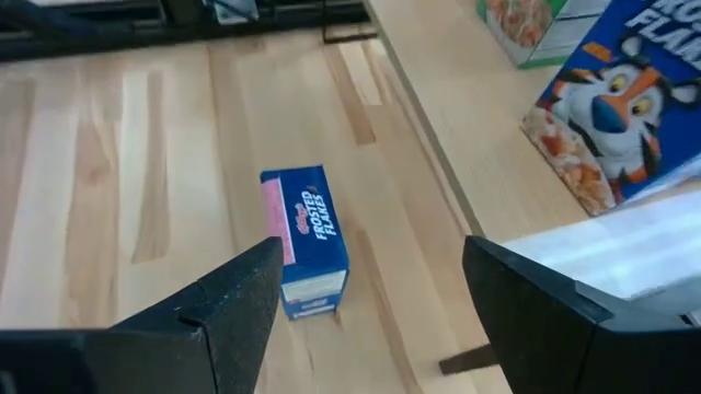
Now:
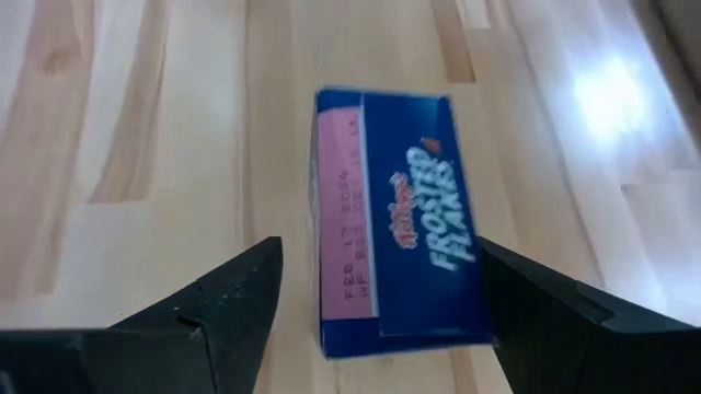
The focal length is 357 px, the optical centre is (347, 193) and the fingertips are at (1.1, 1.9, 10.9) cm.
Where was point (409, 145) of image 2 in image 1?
[302, 190]
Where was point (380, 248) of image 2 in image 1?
[293, 235]
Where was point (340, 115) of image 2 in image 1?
[270, 182]
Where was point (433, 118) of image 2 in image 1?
[313, 176]
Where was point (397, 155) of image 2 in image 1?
[297, 195]
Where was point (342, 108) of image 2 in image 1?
[271, 179]
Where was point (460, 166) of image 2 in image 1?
[330, 196]
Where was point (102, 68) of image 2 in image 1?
[126, 176]
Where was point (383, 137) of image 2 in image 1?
[290, 188]
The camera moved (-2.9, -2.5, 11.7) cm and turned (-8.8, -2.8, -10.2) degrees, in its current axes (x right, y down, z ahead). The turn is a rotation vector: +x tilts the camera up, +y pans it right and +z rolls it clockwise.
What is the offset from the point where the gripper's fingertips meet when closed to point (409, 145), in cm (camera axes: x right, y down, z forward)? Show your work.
In image 1: (302, 190)
Lens distortion: small
Corrected for the turn = (302, 190) rotated by (8.8, 2.8, 10.2) degrees = (325, 129)
Disparity in x = 325 − 409 = -84 px
Pixels from centre = 325 − 347 = -22 px
Depth = (focal length × move right − pixels from centre × move ahead) ÷ disparity = (357 × (-2.9) − (-22) × 11.7) ÷ (-84) = (-1035.3 − (-257.4)) ÷ (-84) = -777.9 ÷ (-84) = 9.3 cm
Right of the camera = (x − centre x) × depth ÷ focal length = (409 − 347) × 9.3 ÷ 357 = 1.6 cm
Down from the camera = (y − centre y) × depth ÷ focal length = (145 − 193) × 9.3 ÷ 357 = -1.3 cm
From the fingertips = (right, down, depth) − fingertips = (1.6, -1.3, 9.3) − (1.1, 1.9, 10.9) = (0.5, -3.2, -1.6) cm
If I closed now, would that point be between the fingertips? no
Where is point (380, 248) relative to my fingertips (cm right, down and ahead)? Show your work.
In image 1: (293, 235)
Lens distortion: small
Corrected for the turn = (293, 235) rotated by (8.8, 2.8, 10.2) degrees = (309, 172)
Disparity in y = 172 − 248 = -76 px
Pixels from centre = 172 − 193 = -21 px
Depth = (focal length × move down − pixels from centre × move ahead) ÷ disparity = (357 × (-2.5) − (-21) × 11.7) ÷ (-76) = (-892.5 − (-245.7)) ÷ (-76) = -646.8 ÷ (-76) = 8.5 cm
Right of the camera = (x − centre x) × depth ÷ focal length = (380 − 347) × 8.5 ÷ 357 = 0.8 cm
Down from the camera = (y − centre y) × depth ÷ focal length = (248 − 193) × 8.5 ÷ 357 = 1.3 cm
From the fingertips = (right, down, depth) − fingertips = (0.8, 1.3, 8.5) − (1.1, 1.9, 10.9) = (-0.3, -0.6, -2.4) cm
If I closed now, would that point be between the fingertips? maybe
